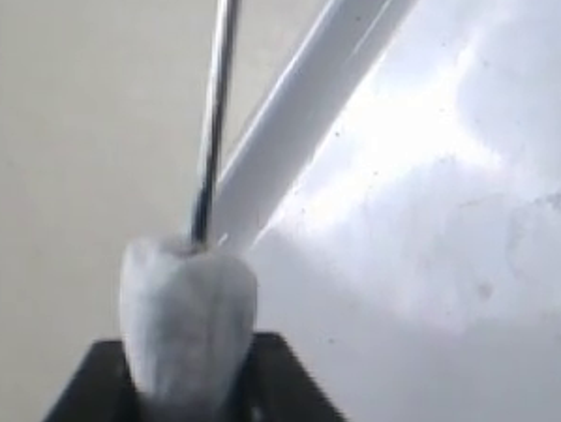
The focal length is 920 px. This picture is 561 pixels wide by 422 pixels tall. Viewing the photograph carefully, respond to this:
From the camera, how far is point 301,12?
0.259 metres

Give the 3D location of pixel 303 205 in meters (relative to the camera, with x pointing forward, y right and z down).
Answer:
(0.256, 0.006, -0.002)

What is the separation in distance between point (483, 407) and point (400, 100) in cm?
7.4

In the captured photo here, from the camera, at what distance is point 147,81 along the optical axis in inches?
12.46

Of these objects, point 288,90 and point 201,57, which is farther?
point 201,57

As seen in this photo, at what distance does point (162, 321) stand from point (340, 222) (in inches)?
5.71

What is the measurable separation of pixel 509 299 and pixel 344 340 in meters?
0.051

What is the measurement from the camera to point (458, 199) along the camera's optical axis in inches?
8.58

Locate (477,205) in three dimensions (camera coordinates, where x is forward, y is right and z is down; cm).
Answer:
(21.5, 4.4, -0.1)

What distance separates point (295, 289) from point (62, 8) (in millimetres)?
171

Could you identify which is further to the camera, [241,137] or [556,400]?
[241,137]

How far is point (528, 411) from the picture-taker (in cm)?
20.6

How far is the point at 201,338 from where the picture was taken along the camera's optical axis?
10.5 cm

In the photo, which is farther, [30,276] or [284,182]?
[30,276]

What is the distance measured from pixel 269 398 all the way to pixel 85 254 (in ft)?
0.850

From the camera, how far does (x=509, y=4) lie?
0.681 feet

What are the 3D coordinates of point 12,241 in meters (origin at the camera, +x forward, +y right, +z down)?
(0.394, -0.117, 0.013)

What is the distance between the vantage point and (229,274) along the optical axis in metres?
0.108

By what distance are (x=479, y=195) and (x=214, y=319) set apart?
0.121 metres

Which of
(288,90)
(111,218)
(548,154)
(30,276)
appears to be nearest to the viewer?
(548,154)

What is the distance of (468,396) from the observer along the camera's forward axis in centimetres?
21.7

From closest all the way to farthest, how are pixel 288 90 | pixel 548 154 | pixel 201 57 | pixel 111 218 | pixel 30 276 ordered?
pixel 548 154
pixel 288 90
pixel 201 57
pixel 111 218
pixel 30 276

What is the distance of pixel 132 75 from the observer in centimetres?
32.4
